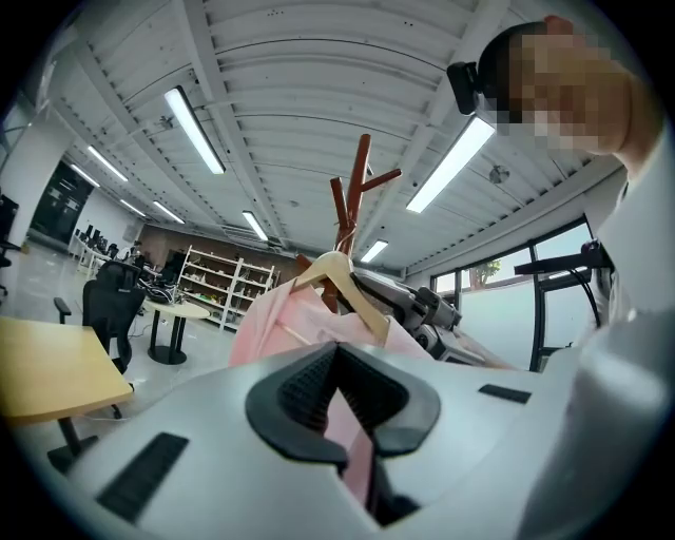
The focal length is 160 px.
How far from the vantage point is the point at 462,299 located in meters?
2.88

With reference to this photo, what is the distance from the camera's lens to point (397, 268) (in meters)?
4.48

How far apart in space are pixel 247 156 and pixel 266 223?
188.2cm

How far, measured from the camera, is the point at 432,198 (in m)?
1.49

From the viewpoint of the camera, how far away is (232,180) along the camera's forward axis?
2254mm

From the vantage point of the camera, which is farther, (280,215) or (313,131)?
(280,215)

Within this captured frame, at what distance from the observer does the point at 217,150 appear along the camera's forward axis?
1606mm

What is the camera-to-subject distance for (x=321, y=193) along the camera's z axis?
2.37m

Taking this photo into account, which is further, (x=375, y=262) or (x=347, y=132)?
(x=375, y=262)

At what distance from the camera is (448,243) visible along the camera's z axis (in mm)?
2891

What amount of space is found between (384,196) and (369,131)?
0.87 m

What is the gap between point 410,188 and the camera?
186.7 cm

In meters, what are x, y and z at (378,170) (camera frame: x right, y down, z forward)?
(0.489, -1.170, 1.733)

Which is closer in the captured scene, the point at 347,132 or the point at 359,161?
the point at 359,161

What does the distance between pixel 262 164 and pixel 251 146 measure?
0.31 meters

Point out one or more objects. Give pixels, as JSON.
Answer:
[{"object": "hanger", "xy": [343, 280]}]

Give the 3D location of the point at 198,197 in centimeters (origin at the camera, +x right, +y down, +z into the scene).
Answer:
(-315.7, -157.9, 279.9)

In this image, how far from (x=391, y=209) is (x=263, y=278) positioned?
133.87 inches
